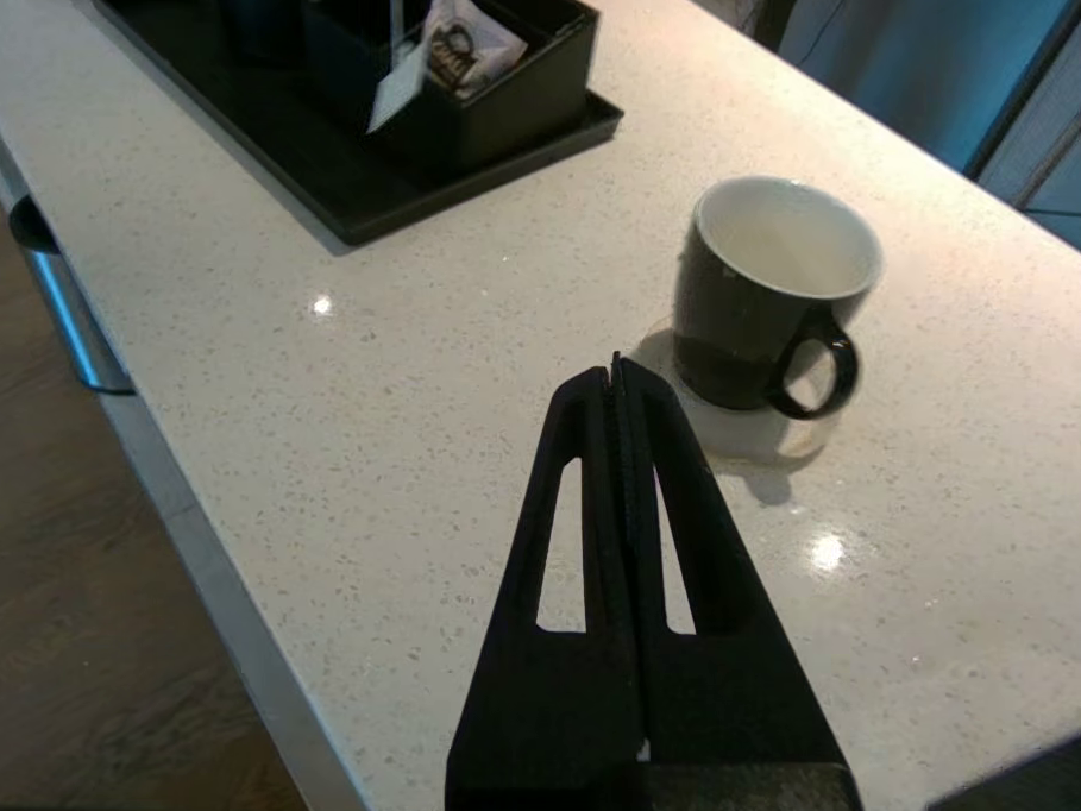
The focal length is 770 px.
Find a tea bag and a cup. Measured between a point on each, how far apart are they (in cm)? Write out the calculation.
Tea bag: pixel (475, 45), depth ≈ 47.4 cm
Cup: pixel (780, 263), depth ≈ 40.9 cm
Gap in the image plane ≈ 22.5 cm
Depth gap = 47.4 - 40.9 = 6.5 cm
Straight-line distance = sqrt(gap in the image plane^2 + depth gap^2) = sqrt(22.5^2 + 6.5^2) = 23.4 cm
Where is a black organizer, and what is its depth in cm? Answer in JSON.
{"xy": [379, 180], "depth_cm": 49.8}
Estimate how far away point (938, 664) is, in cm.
33.8
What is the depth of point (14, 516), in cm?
121.4
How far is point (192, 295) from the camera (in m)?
0.420
